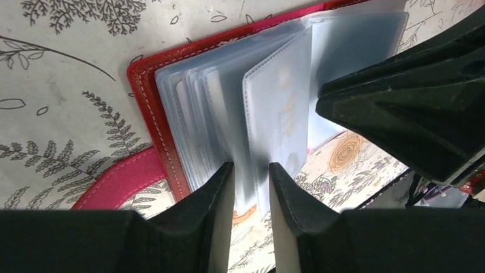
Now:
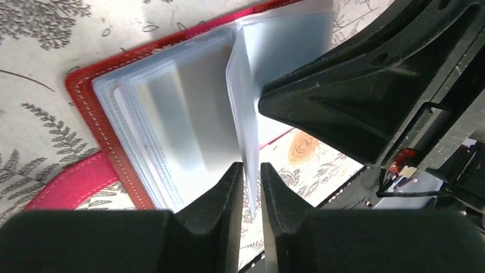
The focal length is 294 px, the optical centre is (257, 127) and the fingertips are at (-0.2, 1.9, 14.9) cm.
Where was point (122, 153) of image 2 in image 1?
[173, 150]
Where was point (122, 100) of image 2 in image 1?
[184, 95]
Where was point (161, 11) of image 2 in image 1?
[232, 0]
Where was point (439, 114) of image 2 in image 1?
out of view
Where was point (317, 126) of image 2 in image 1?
[381, 134]
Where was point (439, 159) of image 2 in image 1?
out of view
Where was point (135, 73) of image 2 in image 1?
[199, 67]
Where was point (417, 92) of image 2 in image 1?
out of view
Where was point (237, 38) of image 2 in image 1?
[305, 35]
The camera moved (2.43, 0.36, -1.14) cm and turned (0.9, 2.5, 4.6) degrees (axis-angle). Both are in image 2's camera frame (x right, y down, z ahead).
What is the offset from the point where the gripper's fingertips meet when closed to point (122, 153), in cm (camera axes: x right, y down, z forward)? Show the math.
Match in image 1: (173, 150)
Lens distortion: small
Corrected for the turn = (173, 150) rotated by (-0.9, -2.5, -4.6) degrees = (161, 162)
Disparity in x = 161 - 122 = 39 px
Pixels from centre = 161 - 257 = -96 px
Depth = (focal length · move right - pixels from centre · move ahead) / disparity = (294 · 2.43 - (-96) · (-1.14)) / 39 = (714.42 - 109.44) / 39 = 604.98 / 39 = 15.5 cm
Right of the camera = (x - centre x) · depth / focal length = (122 - 257) · 15.5 / 294 = -7.1 cm
Down from the camera = (y - centre y) · depth / focal length = (153 - 127) · 15.5 / 294 = 1.4 cm
Offset = (right, down, depth) - fingertips = (-7.1, 1.4, 15.5) - (-0.2, 1.9, 14.9) = (-6.9, -0.5, 0.6) cm
Is that point where the fingertips would close? no
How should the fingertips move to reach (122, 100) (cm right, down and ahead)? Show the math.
Match in image 1: (184, 95)
Lens distortion: small
Corrected for the turn = (184, 95) rotated by (-0.9, -2.5, -4.6) degrees = (168, 106)
Disparity in x = 168 - 122 = 46 px
Pixels from centre = 168 - 257 = -89 px
Depth = (focal length · move right - pixels from centre · move ahead) / disparity = (294 · 2.43 - (-89) · (-1.14)) / 46 = (714.42 - 101.46) / 46 = 612.96 / 46 = 13.3 cm
Right of the camera = (x - centre x) · depth / focal length = (122 - 257) · 13.3 / 294 = -6.1 cm
Down from the camera = (y - centre y) · depth / focal length = (100 - 127) · 13.3 / 294 = -1.2 cm
Offset = (right, down, depth) - fingertips = (-6.1, -1.2, 13.3) - (-0.2, 1.9, 14.9) = (-5.9, -3.1, -1.6) cm
Is that point where the fingertips would close? no
